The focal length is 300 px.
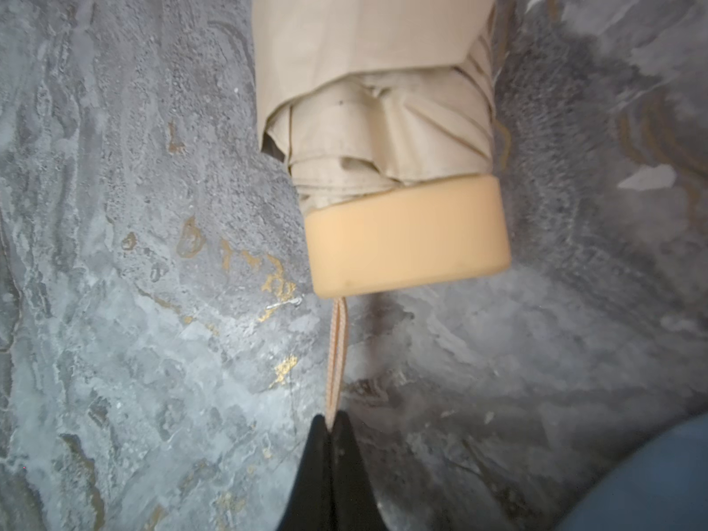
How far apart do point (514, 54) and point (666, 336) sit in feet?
0.292

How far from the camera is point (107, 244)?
13.2cm

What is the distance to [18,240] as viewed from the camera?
145mm

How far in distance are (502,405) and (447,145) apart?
0.075 meters

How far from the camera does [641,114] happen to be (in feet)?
0.299

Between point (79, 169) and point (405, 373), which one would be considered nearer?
point (405, 373)

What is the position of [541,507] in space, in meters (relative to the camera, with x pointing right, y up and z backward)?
(0.055, -0.066, -0.092)

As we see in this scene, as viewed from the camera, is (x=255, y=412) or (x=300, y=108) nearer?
(x=300, y=108)

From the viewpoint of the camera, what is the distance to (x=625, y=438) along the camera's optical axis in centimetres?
8.9

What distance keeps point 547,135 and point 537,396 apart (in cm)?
7.4

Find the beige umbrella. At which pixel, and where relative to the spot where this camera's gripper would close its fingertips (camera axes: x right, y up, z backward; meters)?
(388,133), offset (0.014, 0.078, 0.027)

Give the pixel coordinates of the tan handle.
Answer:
(407,239)

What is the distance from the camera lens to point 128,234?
0.129 m

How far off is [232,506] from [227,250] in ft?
0.305

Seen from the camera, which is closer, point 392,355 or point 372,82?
point 372,82

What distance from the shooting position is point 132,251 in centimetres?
12.8

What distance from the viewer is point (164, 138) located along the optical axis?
0.127 m

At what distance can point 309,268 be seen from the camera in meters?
0.110

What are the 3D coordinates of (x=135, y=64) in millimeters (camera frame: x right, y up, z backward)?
(-104, 89, -133)
